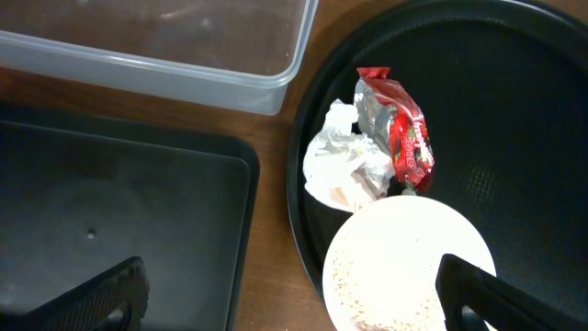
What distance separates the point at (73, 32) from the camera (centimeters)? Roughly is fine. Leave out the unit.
28

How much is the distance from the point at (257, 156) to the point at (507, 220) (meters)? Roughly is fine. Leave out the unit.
0.24

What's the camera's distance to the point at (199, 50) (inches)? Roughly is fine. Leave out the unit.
11

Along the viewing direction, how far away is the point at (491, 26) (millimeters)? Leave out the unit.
300

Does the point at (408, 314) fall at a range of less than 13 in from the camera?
Yes

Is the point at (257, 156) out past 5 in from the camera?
Yes

